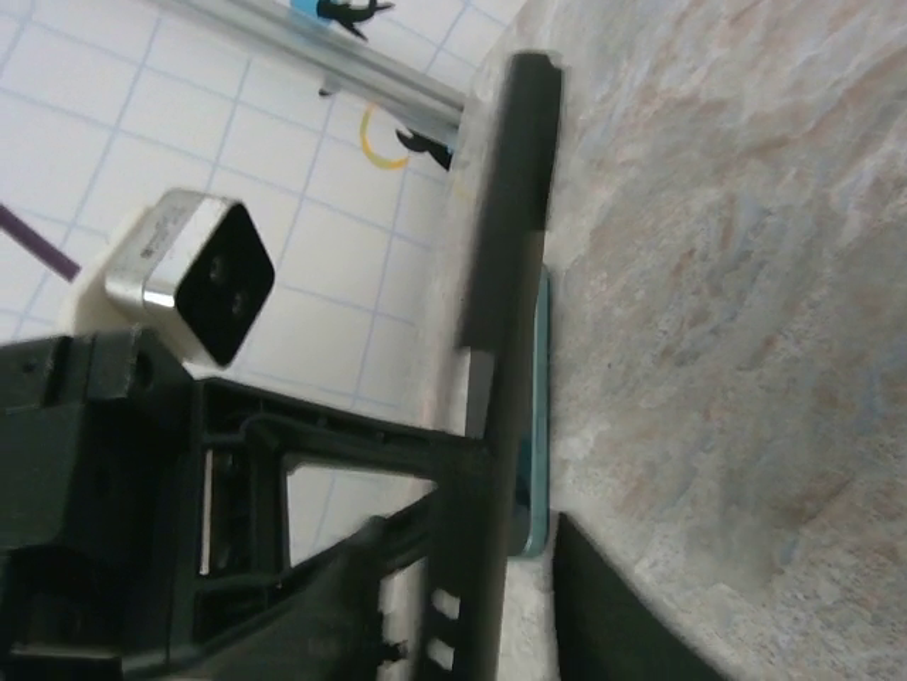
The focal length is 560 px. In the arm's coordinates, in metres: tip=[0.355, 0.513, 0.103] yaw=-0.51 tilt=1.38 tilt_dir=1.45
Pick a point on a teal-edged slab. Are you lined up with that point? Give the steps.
Teal-edged slab: pixel (534, 412)
Going straight down, the gripper lands at: (824, 604)
Offset right in the picture ≈ -0.092 m
Offset up in the picture ≈ 0.101 m
Picture right, in the arm's axes = (cos(yaw), sin(yaw)) = (cos(-0.51), sin(-0.51)) = (0.873, -0.488)
Picture up, in the arm's axes = (-sin(yaw), cos(yaw)) = (0.488, 0.873)
Move = offset right · picture right + offset up · picture up = -0.092 · (0.873, -0.488) + 0.101 · (0.488, 0.873) = (-0.031, 0.133) m
New position = tip + move = (0.355, 0.513) + (-0.031, 0.133) = (0.324, 0.646) m
Length of the move = √((-0.031)² + 0.133²) = 0.137 m
Lined up (within 0.02 m)? 0.137 ≥ 0.02, so no
